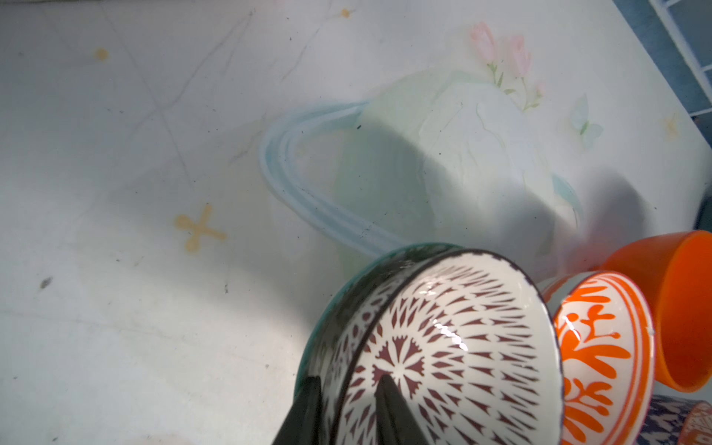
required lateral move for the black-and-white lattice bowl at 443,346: Right.
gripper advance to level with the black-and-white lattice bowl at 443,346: 1.6 in.
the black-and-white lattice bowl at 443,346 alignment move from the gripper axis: Right: 2.2 in, down: 1.1 in.
